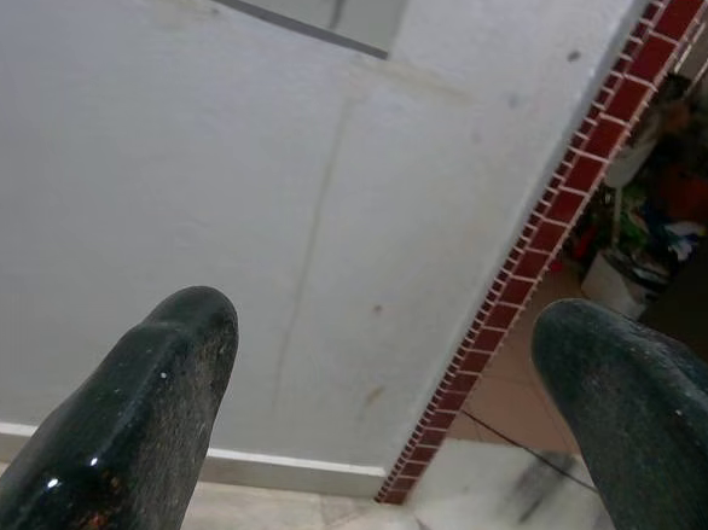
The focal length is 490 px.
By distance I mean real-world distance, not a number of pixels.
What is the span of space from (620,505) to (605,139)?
0.669m

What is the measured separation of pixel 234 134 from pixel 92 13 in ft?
0.638

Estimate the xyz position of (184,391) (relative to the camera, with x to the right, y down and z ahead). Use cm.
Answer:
(-2.5, 1.9, 7.1)

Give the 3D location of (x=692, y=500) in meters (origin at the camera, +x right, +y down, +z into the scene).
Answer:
(0.042, 0.030, 0.060)

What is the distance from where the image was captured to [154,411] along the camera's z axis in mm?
62

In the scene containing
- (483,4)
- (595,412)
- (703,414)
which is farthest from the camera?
(483,4)

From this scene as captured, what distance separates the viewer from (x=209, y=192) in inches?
25.94

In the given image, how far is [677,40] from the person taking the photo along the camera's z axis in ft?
1.917

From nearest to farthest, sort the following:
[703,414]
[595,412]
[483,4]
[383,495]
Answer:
1. [703,414]
2. [595,412]
3. [483,4]
4. [383,495]

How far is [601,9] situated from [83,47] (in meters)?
0.605

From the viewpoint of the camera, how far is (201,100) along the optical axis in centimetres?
59.3

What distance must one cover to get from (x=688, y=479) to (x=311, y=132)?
609 mm

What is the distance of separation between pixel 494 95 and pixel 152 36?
41.7 centimetres

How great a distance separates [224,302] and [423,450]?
0.932m

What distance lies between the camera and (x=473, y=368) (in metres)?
0.848

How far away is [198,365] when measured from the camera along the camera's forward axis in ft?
0.253

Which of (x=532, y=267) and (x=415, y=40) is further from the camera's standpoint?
(x=532, y=267)

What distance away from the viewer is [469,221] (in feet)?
2.382

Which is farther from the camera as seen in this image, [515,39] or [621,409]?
[515,39]

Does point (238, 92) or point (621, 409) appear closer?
point (621, 409)

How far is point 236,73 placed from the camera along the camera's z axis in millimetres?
580

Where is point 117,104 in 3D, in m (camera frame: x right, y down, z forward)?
(-0.284, -0.193, 0.587)

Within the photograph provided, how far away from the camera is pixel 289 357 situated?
2.715 feet
